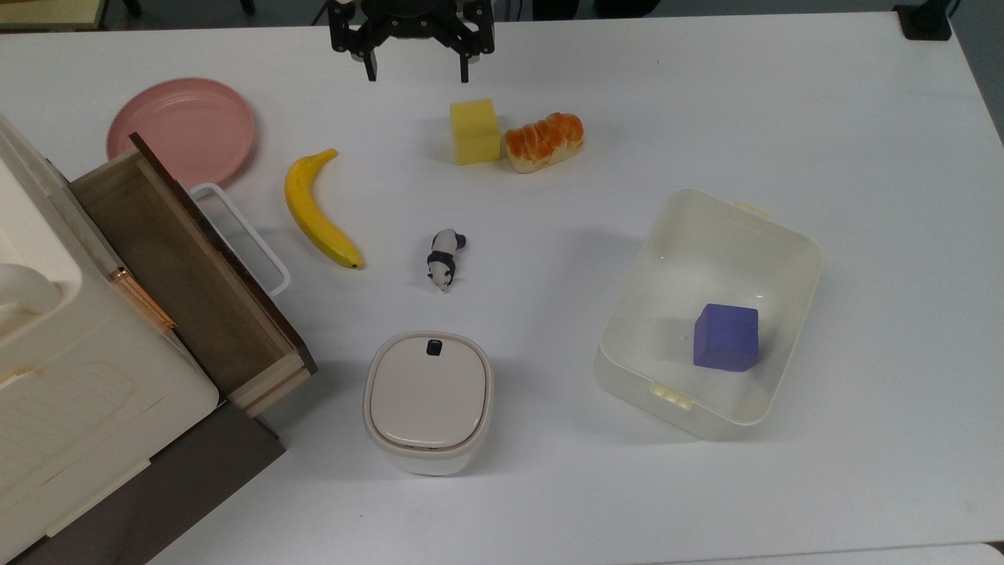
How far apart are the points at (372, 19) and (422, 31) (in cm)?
4.5
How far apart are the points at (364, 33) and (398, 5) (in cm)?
10.2
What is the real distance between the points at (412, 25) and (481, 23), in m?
0.064
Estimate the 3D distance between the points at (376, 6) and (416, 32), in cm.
6.0
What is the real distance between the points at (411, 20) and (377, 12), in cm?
3.0
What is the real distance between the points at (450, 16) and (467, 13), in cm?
1.7
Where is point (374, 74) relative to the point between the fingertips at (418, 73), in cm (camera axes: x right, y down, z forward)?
-4.3, 0.5, -1.1
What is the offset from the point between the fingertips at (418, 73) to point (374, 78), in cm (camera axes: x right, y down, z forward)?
-4.4, 0.7, -0.6
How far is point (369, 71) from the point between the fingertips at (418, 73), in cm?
5.0
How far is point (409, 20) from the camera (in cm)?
62.9
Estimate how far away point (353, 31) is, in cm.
66.6
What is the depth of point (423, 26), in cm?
62.5
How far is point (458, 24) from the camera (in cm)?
65.9
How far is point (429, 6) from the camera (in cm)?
58.8
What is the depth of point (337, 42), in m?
0.656
